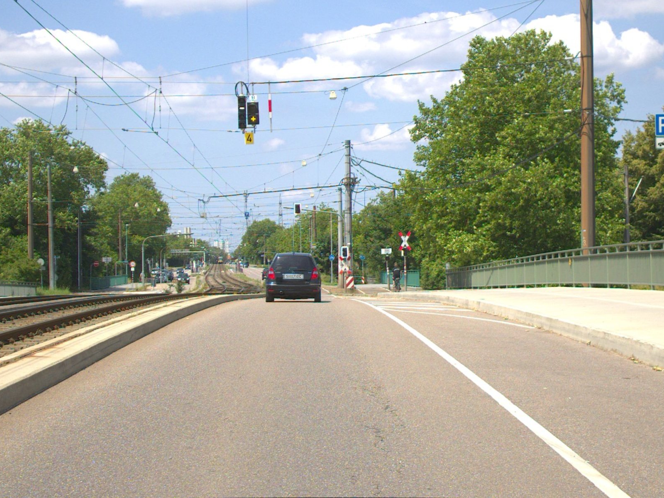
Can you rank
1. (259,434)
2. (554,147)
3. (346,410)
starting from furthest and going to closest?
1. (554,147)
2. (346,410)
3. (259,434)

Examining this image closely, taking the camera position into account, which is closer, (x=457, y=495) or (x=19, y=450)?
(x=457, y=495)

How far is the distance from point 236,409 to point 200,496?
13.9 ft

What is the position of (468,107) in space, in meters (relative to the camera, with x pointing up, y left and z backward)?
(7.64, -7.42, -77.50)

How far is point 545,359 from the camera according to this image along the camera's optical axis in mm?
17755

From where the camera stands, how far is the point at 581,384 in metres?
14.6

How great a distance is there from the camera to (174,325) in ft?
81.2

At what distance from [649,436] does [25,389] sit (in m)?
5.38

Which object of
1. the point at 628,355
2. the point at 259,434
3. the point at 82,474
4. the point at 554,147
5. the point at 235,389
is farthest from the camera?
the point at 554,147

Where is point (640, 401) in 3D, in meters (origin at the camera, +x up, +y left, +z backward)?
(-1.39, -2.84, -13.11)

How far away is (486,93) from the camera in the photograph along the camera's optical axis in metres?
77.5

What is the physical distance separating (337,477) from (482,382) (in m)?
6.19

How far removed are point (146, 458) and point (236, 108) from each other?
38141 mm

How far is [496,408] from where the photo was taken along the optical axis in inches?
494

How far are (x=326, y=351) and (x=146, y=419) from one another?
25.2 feet

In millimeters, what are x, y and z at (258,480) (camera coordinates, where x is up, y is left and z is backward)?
(-1411, 450, -8723)

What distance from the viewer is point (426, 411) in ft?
39.9

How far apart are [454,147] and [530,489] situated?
2789 inches

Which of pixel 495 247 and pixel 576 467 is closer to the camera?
pixel 576 467

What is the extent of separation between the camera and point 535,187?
238 feet

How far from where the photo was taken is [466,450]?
10.0 m

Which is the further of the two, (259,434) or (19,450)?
(259,434)

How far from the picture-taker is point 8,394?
11828mm
